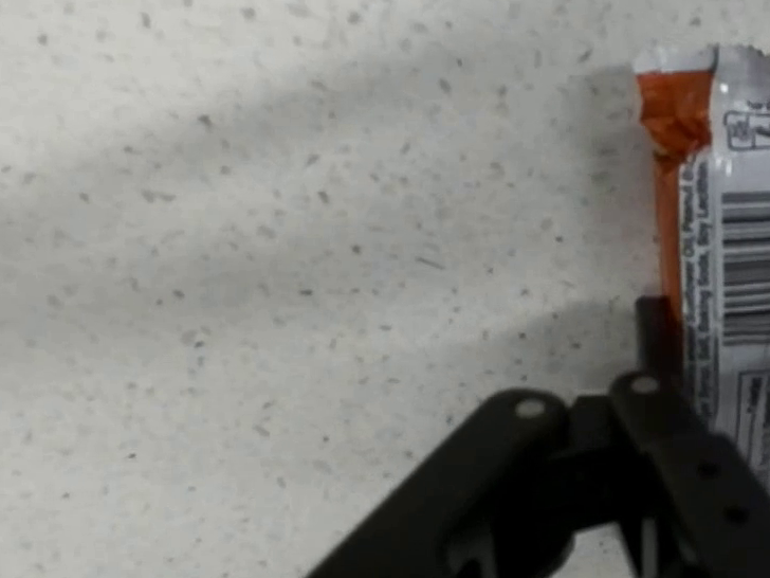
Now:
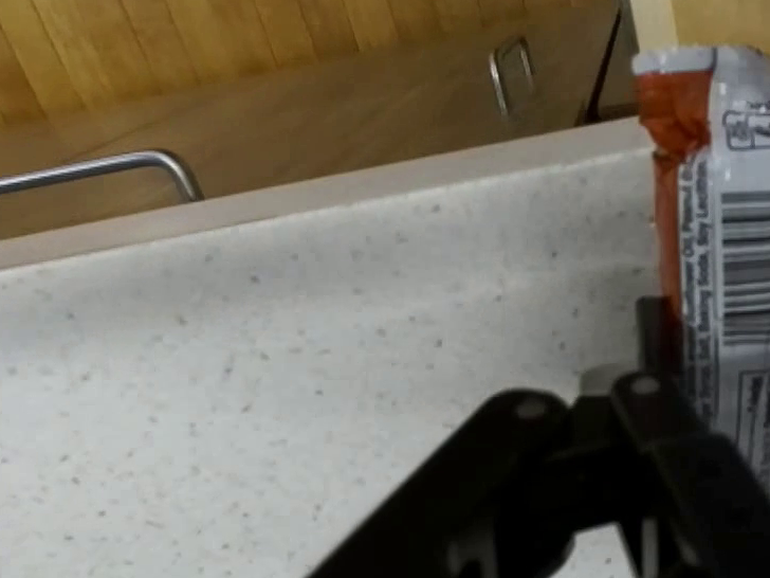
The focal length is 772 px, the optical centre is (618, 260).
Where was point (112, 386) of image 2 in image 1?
[392, 31]
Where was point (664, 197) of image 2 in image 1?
on the gripper
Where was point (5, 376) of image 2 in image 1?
[237, 23]
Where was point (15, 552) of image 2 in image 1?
[227, 321]
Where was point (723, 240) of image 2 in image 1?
moved
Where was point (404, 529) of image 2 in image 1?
on the gripper
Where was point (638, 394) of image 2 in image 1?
on the gripper
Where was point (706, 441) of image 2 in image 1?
on the gripper
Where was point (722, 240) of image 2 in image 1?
moved
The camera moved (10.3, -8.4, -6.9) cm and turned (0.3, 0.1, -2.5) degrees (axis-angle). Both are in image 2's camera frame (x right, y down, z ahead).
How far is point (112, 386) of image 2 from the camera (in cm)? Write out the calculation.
In image 1: (392, 31)
Lens distortion: small
Corrected for the turn = (392, 31) rotated by (-0.3, -0.1, 2.5) degrees = (401, 26)
Shift in y = 26 - 386 = -360 px
Pixels from centre = 26 - 260 = -234 px
Depth = (focal length · move down - pixels from centre · move ahead) / shift = (772 · (-8.4) - (-234) · (-6.9)) / (-360) = (-6484.8 - 1614.6) / (-360) = -8099.4 / (-360) = 22.5 cm
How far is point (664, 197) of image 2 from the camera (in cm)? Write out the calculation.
In image 1: it moves with the camera, so can't triangulate
Depth ≈ 14.8 cm
